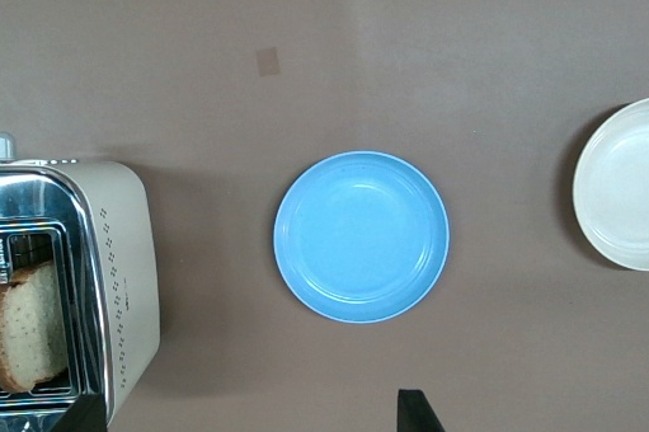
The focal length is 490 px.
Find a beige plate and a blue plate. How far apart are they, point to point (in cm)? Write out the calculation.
Beige plate: pixel (638, 183), depth: about 55.7 cm
Blue plate: pixel (361, 235), depth: about 57.5 cm
Gap across the image: about 32.0 cm
Depth gap = 57.5 - 55.7 = 1.8 cm
Distance = sqrt(gap across the image^2 + depth gap^2) = sqrt(32.0^2 + 1.8^2) = 32.1 cm
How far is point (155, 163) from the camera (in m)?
0.571
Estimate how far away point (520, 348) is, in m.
0.601
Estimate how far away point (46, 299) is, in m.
0.421
